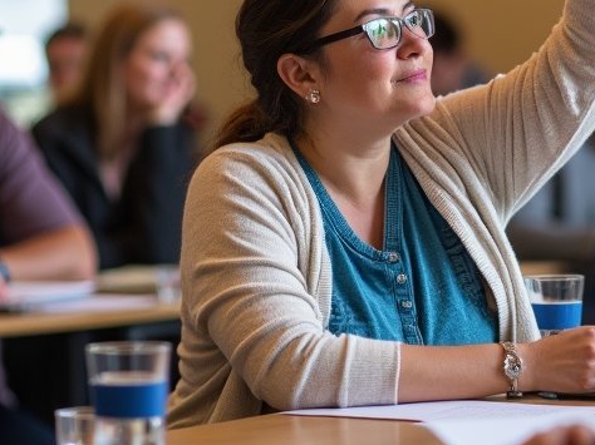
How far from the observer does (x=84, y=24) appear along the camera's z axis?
23.5 ft

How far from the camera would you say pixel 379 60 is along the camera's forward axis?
7.56 ft

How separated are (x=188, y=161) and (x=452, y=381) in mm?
2746

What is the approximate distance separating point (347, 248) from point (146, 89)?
9.48ft

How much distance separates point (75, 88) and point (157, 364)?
359cm

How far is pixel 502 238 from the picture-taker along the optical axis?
91.5 inches

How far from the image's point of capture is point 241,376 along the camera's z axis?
2115mm

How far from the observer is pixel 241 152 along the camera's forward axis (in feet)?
7.29

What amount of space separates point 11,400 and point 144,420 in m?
2.36

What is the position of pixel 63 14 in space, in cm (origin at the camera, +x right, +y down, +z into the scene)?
(-111, -99, 761)

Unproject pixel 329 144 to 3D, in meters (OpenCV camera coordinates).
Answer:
(0.05, -0.11, 2.32)

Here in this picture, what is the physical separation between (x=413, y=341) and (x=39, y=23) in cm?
585

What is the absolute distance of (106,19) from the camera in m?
5.17

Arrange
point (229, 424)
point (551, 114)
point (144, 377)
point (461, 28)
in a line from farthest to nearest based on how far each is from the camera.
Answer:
point (461, 28), point (551, 114), point (229, 424), point (144, 377)

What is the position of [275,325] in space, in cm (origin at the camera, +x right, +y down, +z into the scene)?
(-3, 13, 203)

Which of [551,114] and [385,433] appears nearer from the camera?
[385,433]

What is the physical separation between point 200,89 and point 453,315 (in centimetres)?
476

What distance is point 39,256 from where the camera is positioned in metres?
3.89

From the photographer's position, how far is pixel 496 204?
2379 mm

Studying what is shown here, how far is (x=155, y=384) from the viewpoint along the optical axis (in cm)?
160

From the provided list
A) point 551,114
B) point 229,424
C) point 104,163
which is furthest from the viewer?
point 104,163

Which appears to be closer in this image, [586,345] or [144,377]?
[144,377]

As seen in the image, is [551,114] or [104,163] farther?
[104,163]
